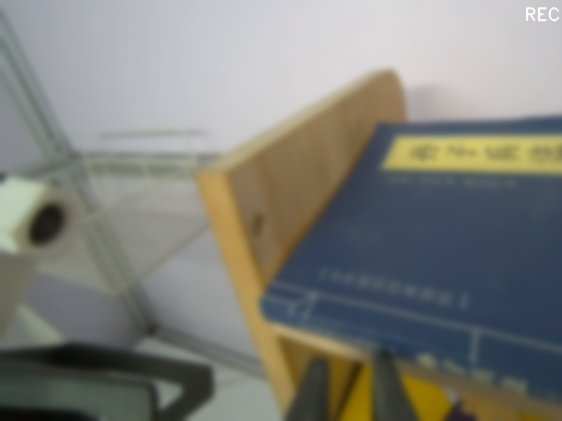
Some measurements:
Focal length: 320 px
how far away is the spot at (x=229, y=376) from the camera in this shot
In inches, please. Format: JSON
{"answer_in": 25.9}
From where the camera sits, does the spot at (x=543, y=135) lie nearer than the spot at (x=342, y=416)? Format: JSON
{"answer": true}
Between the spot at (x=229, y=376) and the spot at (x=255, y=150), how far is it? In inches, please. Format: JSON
{"answer_in": 24.6}
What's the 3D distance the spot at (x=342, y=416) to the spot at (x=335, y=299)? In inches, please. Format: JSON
{"answer_in": 4.0}
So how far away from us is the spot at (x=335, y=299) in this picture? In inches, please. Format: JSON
{"answer_in": 4.3}
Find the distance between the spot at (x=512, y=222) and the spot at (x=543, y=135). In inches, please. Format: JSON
{"answer_in": 2.5}
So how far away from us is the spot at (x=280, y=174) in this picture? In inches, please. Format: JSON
{"answer_in": 5.1}
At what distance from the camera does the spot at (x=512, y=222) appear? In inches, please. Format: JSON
{"answer_in": 4.2}
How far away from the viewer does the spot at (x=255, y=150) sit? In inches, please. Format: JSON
{"answer_in": 4.7}
